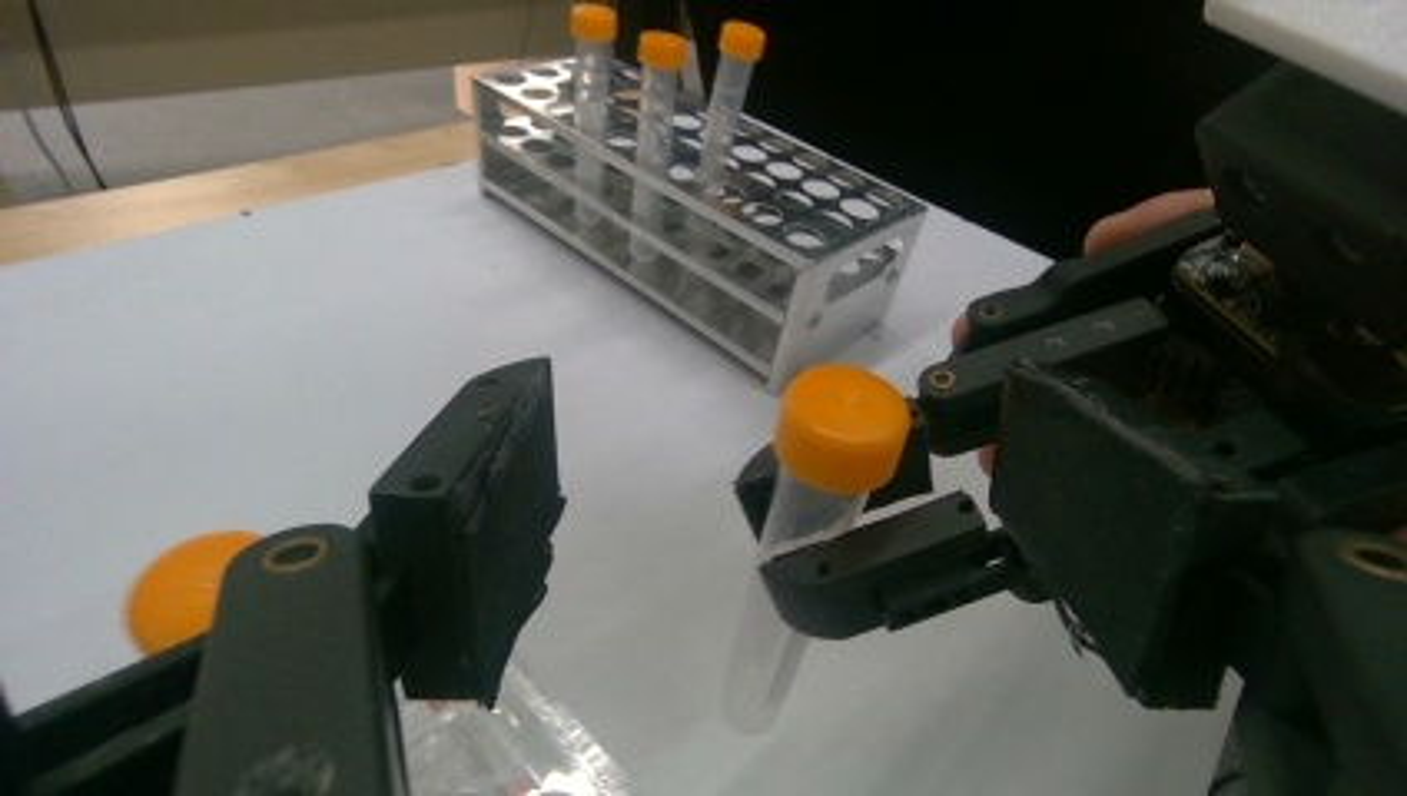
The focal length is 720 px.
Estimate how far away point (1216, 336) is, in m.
0.137
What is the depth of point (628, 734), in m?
0.216
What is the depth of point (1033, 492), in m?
0.093
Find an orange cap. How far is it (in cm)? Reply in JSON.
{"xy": [841, 426], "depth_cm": 11.9}
